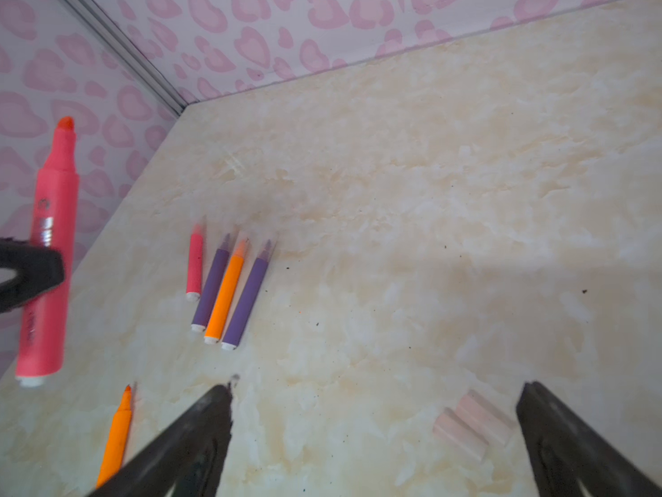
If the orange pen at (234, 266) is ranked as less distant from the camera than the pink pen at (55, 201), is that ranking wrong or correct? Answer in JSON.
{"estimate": "wrong"}
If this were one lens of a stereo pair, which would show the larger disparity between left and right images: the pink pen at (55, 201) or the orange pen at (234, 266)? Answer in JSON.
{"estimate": "the pink pen"}
